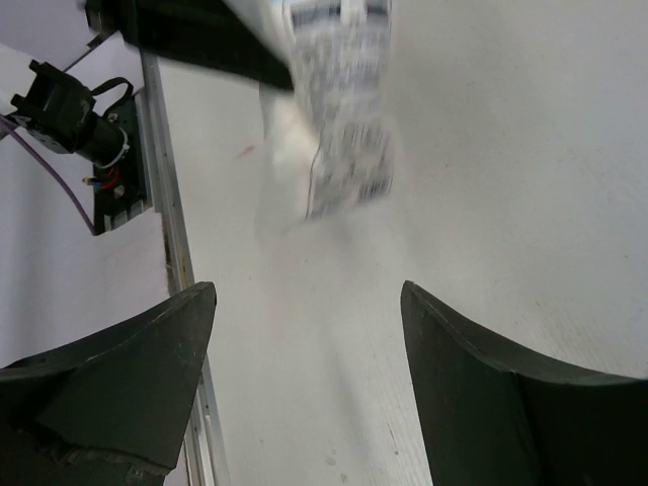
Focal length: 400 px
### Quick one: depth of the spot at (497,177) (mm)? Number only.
341

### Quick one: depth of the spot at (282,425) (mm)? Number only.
348

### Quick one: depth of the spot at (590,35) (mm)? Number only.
347

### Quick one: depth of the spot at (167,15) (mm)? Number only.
179

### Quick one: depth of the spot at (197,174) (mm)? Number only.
502

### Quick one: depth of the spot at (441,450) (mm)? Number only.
100

